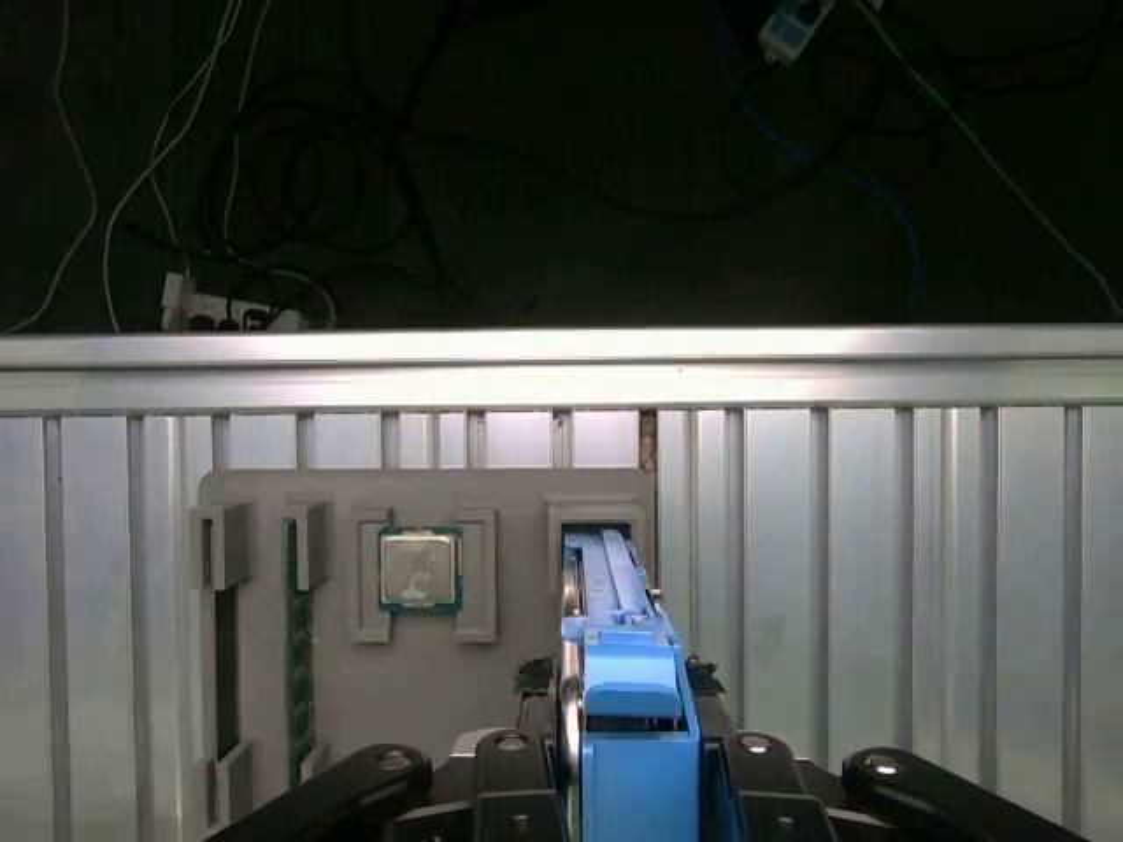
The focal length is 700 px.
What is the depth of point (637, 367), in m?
0.32
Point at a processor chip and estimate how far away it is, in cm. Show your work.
Position in the image: (418, 560)
Endpoints: (420, 528), (420, 609)
Span in pixels = 609 - 528 = 81 px
Actual span ~ 3.5 cm
Depth = focal length * actual span / span in pixels = 700 * 3.5 / 81 = 30.2 cm
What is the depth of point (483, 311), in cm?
113.4
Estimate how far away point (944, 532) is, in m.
0.32
